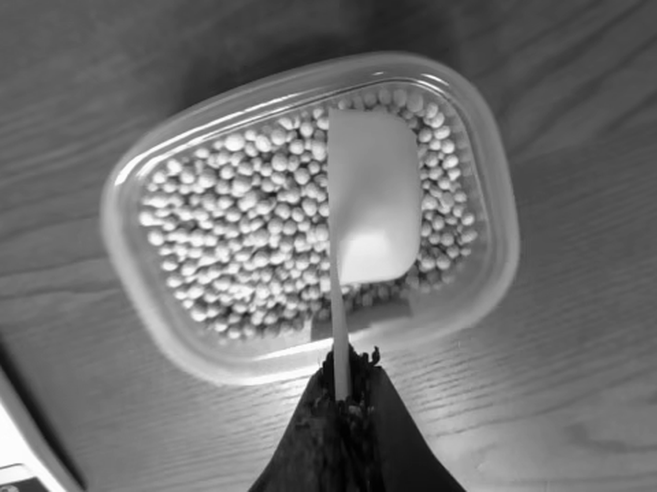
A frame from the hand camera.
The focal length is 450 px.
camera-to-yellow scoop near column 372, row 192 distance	14.4cm
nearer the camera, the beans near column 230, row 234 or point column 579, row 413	The beans near column 230, row 234
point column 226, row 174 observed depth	18.5cm
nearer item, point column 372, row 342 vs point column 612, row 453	Point column 372, row 342
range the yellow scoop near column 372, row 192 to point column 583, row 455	28.4cm
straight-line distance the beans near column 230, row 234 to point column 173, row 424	18.3cm
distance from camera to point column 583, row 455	30.6cm
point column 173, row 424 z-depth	30.5cm
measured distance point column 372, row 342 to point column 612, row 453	22.9cm
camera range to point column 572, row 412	29.4cm
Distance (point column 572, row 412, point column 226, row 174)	27.3cm
